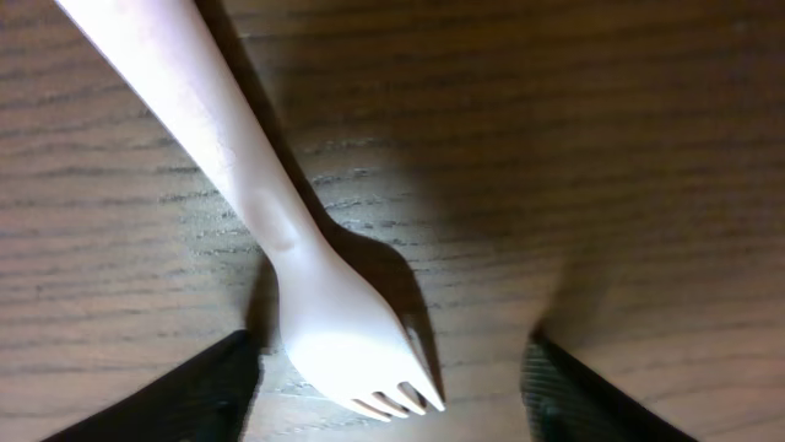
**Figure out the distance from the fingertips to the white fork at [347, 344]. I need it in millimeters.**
17 millimeters.

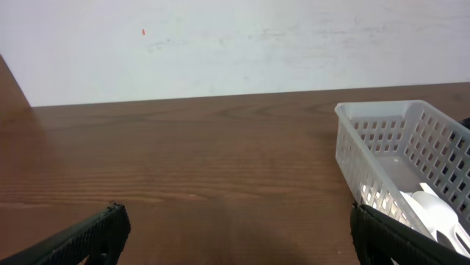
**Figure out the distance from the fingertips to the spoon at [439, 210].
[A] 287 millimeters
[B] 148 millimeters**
A

